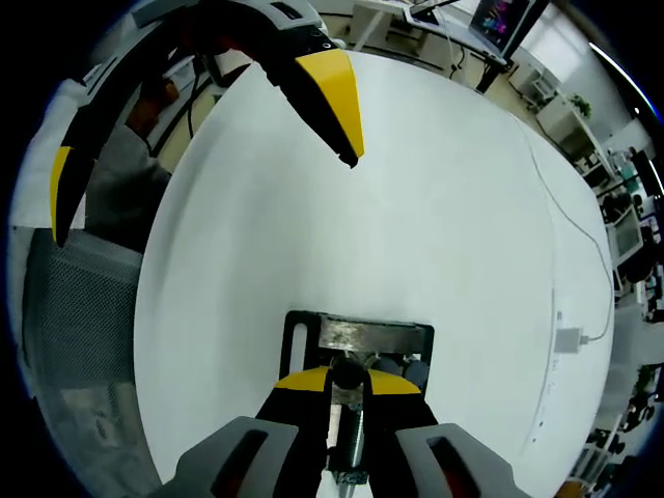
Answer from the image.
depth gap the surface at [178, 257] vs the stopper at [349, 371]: 6.3 cm
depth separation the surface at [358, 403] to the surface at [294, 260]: 5.9 cm
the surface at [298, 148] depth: 21.8 cm
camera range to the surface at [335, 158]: 22.1 cm
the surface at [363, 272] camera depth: 19.9 cm
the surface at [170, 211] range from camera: 18.5 cm
